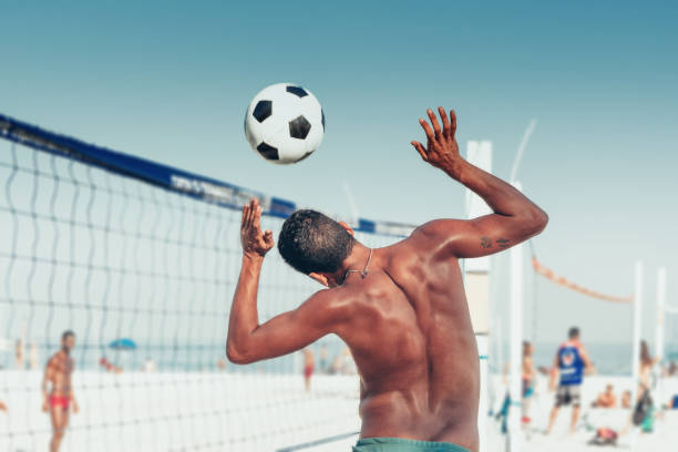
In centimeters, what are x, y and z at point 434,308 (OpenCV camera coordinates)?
(32, 28, 251)

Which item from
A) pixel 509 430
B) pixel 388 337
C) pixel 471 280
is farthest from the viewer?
pixel 509 430

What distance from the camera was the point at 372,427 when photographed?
250 cm

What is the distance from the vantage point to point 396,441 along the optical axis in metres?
2.42

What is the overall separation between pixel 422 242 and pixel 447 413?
1.89 ft

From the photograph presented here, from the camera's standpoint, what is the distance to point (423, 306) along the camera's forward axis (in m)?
2.51

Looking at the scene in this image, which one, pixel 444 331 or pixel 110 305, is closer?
pixel 444 331

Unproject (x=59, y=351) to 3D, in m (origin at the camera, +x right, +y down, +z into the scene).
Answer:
(-3.32, 1.49, 8.95)

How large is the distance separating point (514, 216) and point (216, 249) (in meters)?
3.31

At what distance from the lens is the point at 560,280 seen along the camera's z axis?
1688 centimetres

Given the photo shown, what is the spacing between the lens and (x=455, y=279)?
2.58 metres

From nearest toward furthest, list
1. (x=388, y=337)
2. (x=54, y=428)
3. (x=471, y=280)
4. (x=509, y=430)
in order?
1. (x=388, y=337)
2. (x=471, y=280)
3. (x=509, y=430)
4. (x=54, y=428)

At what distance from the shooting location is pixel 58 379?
337 inches

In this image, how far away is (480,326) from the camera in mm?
4160

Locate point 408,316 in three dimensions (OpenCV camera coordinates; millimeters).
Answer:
(228, 297, 2480)

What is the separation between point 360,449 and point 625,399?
13570 mm

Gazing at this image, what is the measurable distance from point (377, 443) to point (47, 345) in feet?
9.60

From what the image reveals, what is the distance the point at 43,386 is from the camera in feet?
27.1

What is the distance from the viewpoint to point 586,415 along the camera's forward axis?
1110 centimetres

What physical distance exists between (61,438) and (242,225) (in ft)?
20.1

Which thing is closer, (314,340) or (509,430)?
(314,340)

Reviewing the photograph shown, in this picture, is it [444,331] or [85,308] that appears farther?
[85,308]

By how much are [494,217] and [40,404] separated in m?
13.7
